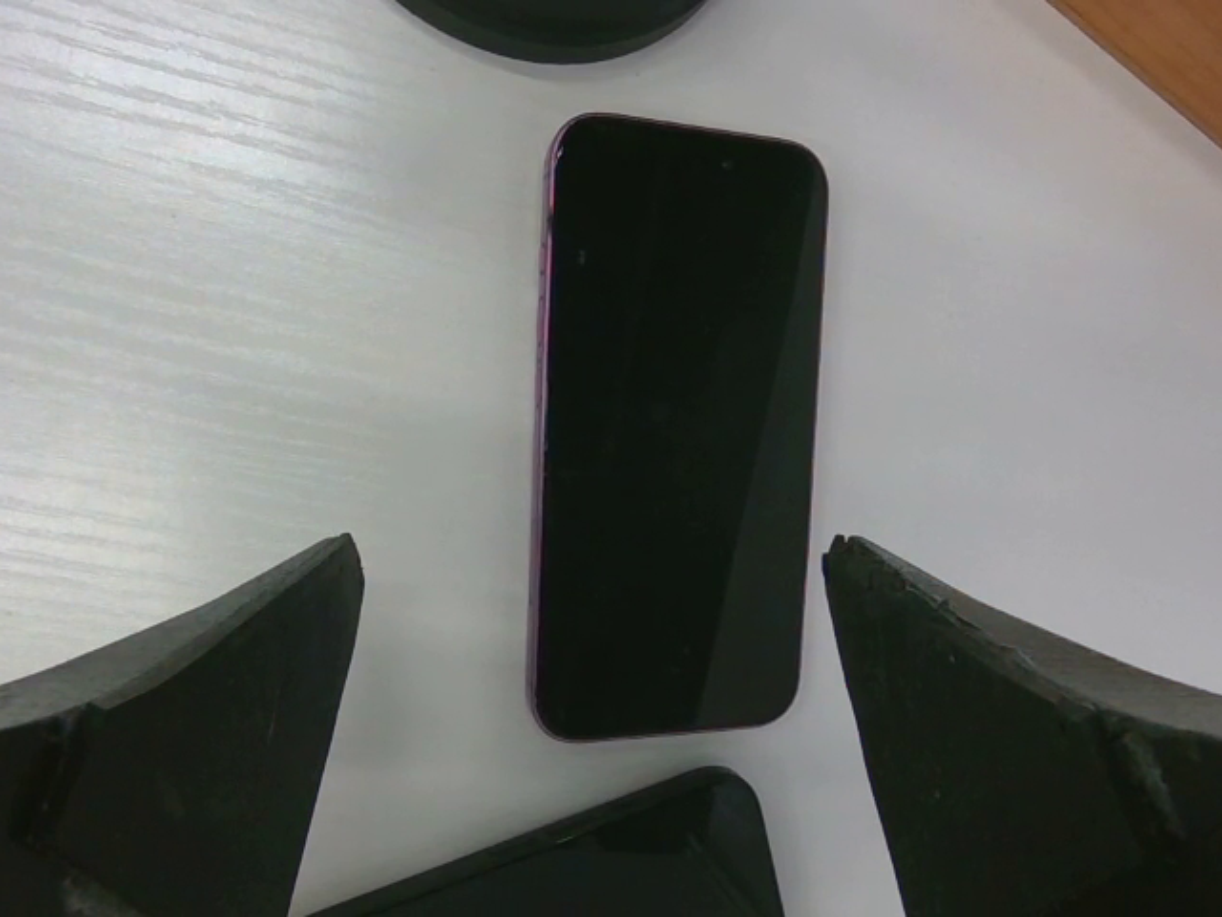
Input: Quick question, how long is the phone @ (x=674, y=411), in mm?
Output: I make the phone @ (x=674, y=411) about 146 mm.
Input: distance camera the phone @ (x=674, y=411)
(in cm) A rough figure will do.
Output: Depth: 20 cm.
